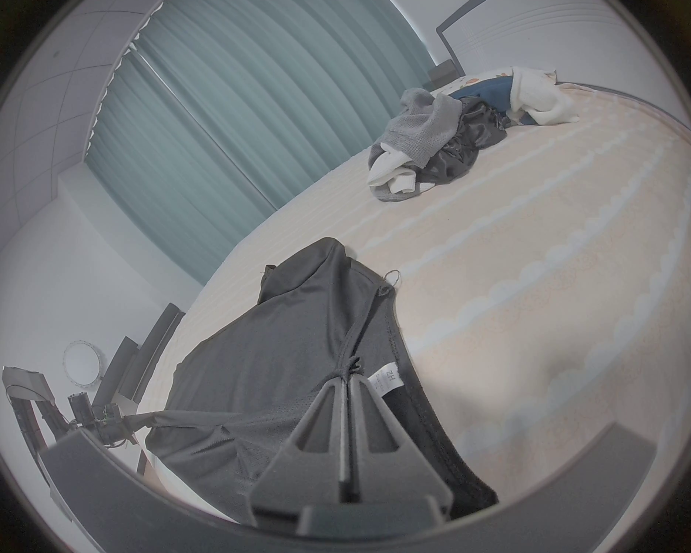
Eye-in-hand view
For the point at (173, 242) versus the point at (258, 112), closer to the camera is the point at (258, 112).
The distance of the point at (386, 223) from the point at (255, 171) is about 154.2 cm.
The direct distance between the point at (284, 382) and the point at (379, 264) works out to 16.3 cm.
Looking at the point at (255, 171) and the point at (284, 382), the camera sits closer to the point at (284, 382).
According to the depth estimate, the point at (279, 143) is 122.2 cm from the camera.
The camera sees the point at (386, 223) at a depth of 27.2 cm.
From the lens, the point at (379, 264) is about 22.0 cm away.
